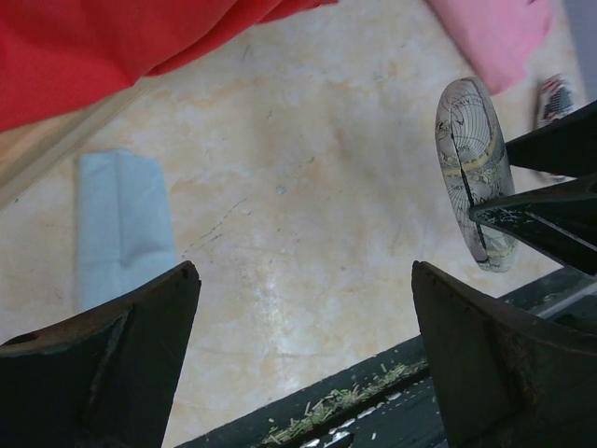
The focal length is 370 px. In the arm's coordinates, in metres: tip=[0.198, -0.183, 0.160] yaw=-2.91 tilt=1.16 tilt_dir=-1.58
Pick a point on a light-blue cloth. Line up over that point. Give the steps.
Light-blue cloth: at (125, 249)
Spot straight below the gripper: (217, 287)
Gap right in the image ≈ -0.065 m
Gap up in the image ≈ 0.024 m
Image right, in the arm's axes = (cos(yaw), sin(yaw)) = (cos(-2.91), sin(-2.91)) = (-0.973, -0.230)
Image up, in the arm's axes = (-sin(yaw), cos(yaw)) = (0.230, -0.973)
Move = gap right × image right + gap up × image up = -0.065 × (-0.973, -0.230) + 0.024 × (0.230, -0.973) = (0.069, -0.008) m
Target = tip + move = (0.198, -0.183) + (0.069, -0.008) = (0.267, -0.191) m
Length of the move = √(0.069² + (-0.008)²) = 0.069 m
Already lined up (within 0.02 m)? 0.069 ≥ 0.02, so no
